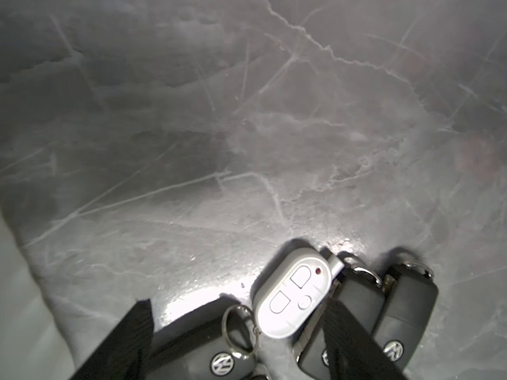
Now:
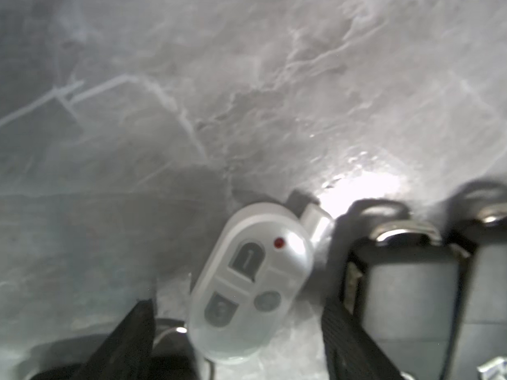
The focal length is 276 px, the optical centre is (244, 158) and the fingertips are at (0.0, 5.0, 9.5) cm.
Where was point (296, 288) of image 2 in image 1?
[321, 297]
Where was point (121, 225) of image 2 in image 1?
[229, 249]
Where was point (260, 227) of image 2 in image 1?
[309, 261]
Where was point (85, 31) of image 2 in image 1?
[238, 149]
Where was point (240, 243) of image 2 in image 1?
[298, 268]
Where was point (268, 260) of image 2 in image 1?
[311, 280]
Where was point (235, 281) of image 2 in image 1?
[291, 289]
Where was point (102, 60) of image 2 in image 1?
[242, 163]
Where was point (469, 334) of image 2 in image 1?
[386, 321]
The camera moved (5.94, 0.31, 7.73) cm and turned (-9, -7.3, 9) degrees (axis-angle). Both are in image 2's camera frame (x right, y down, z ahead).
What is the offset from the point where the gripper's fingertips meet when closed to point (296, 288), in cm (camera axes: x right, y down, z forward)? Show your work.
Match in image 1: (321, 297)
Lens distortion: small
With the camera's turn undone = (321, 297) rotated by (9, 7.3, -9) degrees = (372, 236)
Shift in x = 372 - 296 = 76 px
Pixels from centre = 372 - 244 = 128 px
Depth = (focal length * move right - pixels from centre * move ahead) / shift = (276 * 5.94 - 128 * 7.73) / 76 = (1639.44 - 989.44) / 76 = 650 / 76 = 8.6 cm
Right of the camera ~ 1.6 cm
Down from the camera ~ 3.8 cm
Offset = (right, down, depth) - fingertips = (1.6, 3.8, 8.6) - (0.0, 5.0, 9.5) = (1.6, -1.2, -0.9) cm
Between the fingers? maybe
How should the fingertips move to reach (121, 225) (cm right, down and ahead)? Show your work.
Match in image 1: (229, 249)
Lens distortion: small
With the camera's turn undone = (229, 249) rotated by (9, 7.3, -9) degrees = (275, 202)
Shift in x = 275 - 121 = 154 px
Pixels from centre = 275 - 244 = 31 px
Depth = (focal length * move right - pixels from centre * move ahead) / shift = (276 * 5.94 - 31 * 7.73) / 154 = (1639.44 - 239.63) / 154 = 1399.81 / 154 = 9.1 cm
Right of the camera = (x - centre x) * depth / focal length = (121 - 244) * 9.1 / 276 = -4.1 cm
Down from the camera = (y - centre y) * depth / focal length = (225 - 158) * 9.1 / 276 = 2.2 cm
Offset = (right, down, depth) - fingertips = (-4.1, 2.2, 9.1) - (0.0, 5.0, 9.5) = (-4.1, -2.8, -0.4) cm
Between the fingers? no
